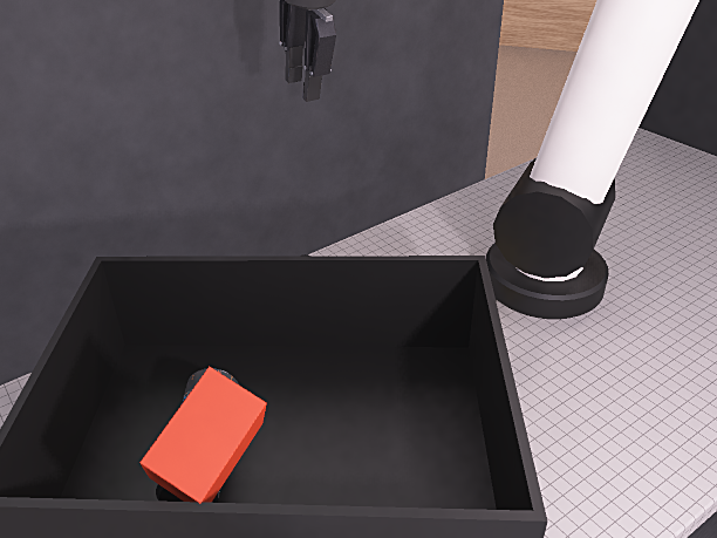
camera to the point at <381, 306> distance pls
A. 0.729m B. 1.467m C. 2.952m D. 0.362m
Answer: A. 0.729m
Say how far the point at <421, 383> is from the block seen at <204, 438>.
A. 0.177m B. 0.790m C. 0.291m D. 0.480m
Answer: C. 0.291m
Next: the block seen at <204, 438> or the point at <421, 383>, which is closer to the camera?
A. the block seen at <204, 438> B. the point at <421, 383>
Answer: A. the block seen at <204, 438>
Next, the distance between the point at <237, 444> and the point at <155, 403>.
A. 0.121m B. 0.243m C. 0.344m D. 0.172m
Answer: B. 0.243m
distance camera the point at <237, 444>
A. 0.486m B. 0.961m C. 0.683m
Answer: A. 0.486m
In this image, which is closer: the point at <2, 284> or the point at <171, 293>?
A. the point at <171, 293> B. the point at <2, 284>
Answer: A. the point at <171, 293>
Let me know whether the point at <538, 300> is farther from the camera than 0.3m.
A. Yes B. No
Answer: A. Yes
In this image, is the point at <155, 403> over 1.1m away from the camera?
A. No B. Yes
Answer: A. No
